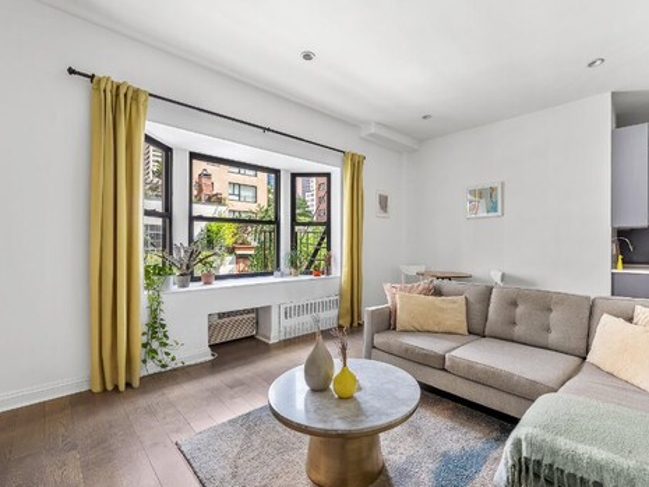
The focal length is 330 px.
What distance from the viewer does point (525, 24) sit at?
7.38 ft

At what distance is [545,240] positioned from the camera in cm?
361

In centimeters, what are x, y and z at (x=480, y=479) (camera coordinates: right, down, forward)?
(75, 112, 151)

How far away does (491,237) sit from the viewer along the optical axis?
4.12 metres

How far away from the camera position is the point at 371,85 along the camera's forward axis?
3.38 metres

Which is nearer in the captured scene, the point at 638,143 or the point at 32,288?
the point at 32,288

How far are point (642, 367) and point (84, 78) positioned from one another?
396cm

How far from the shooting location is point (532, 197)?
3.72 metres

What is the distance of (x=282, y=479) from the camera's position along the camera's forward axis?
64.1 inches

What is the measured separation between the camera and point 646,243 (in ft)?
12.3

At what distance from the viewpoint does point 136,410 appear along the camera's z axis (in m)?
2.37

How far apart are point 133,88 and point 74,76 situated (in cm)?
35

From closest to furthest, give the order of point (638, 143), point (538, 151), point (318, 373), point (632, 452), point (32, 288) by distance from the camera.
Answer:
point (632, 452)
point (318, 373)
point (32, 288)
point (638, 143)
point (538, 151)

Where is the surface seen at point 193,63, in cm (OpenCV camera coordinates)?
(-114, -161, 314)

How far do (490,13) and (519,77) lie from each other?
43.2 inches

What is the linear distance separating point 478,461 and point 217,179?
363 centimetres

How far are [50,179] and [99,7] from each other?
4.07 ft

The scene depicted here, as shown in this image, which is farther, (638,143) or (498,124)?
(498,124)

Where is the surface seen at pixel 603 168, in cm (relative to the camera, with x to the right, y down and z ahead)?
(294, -79, 314)

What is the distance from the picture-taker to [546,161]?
3592 mm

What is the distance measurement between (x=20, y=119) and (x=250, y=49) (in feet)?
5.40

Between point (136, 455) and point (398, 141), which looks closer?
point (136, 455)

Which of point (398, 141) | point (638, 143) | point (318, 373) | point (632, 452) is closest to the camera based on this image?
point (632, 452)
